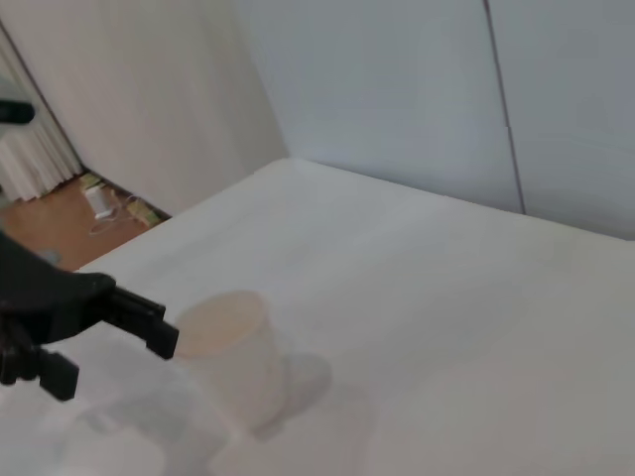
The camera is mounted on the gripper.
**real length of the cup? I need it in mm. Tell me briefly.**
Probably 96 mm.

